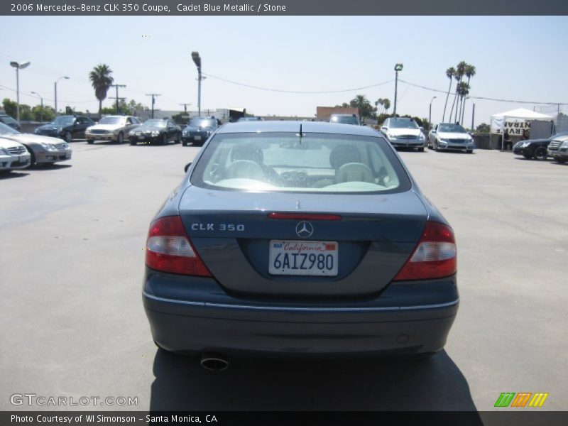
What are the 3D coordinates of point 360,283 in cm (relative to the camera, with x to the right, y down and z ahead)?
(40, 37, 296)

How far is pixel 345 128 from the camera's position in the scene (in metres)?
4.50

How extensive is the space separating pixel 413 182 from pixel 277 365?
4.95ft

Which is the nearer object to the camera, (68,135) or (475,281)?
(475,281)

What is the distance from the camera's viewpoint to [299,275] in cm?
295

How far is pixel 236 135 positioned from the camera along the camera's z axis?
421cm

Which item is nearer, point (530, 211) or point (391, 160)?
point (391, 160)

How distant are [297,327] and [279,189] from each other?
90 centimetres

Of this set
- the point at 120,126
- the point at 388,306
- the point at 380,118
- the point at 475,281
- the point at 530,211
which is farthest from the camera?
the point at 380,118

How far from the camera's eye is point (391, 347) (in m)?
2.97

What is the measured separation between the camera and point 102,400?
3.26m

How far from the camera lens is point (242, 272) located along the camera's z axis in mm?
2957

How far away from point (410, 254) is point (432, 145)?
101ft

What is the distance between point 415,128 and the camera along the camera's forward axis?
29.0 meters

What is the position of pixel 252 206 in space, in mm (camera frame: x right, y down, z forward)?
(-171, -33, 3057)

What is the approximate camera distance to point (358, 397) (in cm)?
336

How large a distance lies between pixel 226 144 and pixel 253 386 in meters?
1.71

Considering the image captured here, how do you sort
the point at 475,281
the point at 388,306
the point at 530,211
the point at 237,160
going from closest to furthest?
1. the point at 388,306
2. the point at 237,160
3. the point at 475,281
4. the point at 530,211

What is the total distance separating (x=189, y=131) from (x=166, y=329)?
29.4 meters

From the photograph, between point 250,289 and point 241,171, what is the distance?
105 cm

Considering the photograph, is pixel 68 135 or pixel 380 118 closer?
pixel 68 135

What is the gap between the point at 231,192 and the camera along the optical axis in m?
3.36

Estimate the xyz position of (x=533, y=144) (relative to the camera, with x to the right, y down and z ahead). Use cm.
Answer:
(1130, -310, 2564)
